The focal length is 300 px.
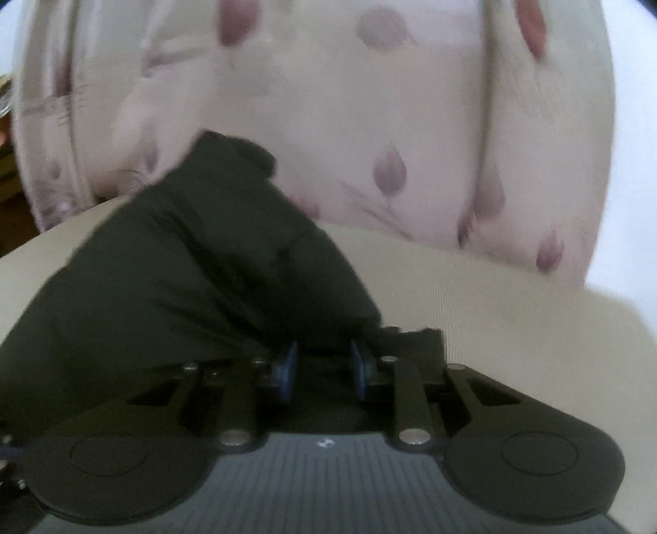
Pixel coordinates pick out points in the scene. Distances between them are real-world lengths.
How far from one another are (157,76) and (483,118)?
617 mm

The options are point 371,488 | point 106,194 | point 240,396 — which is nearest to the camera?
point 371,488

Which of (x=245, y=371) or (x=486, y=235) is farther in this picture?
(x=486, y=235)

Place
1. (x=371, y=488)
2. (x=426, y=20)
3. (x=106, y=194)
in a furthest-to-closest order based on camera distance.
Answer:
(x=106, y=194) → (x=426, y=20) → (x=371, y=488)

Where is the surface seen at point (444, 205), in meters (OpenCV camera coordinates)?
(0.187, -0.102, 0.433)

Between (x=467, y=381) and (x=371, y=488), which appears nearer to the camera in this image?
(x=371, y=488)

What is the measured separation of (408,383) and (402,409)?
14mm

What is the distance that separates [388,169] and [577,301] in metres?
0.375

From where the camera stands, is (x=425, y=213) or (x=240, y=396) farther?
(x=425, y=213)

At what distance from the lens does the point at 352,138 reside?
16.96 inches

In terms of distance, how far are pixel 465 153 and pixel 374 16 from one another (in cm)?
24.7

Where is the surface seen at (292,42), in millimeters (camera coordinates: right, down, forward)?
(-44, -338, 354)

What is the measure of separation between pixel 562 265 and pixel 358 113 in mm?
408

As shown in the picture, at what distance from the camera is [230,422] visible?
5.9 centimetres

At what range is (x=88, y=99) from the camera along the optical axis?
1.475 feet

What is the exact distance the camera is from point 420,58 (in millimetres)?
339

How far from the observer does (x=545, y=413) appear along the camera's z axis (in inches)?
2.06

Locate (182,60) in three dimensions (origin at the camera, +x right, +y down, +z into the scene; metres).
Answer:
(-0.274, -0.414, 0.440)

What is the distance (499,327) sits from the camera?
308 mm

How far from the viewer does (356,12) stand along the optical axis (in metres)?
0.322

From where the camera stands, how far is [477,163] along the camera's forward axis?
1.263 ft

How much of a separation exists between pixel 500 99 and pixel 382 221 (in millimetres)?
271

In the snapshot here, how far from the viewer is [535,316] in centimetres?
32.3
